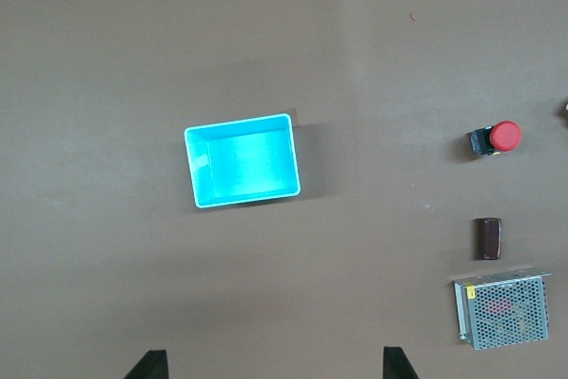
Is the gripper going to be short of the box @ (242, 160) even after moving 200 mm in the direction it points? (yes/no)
Yes
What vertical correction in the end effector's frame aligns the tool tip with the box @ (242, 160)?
Up 116 mm
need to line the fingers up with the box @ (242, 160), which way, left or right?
Left
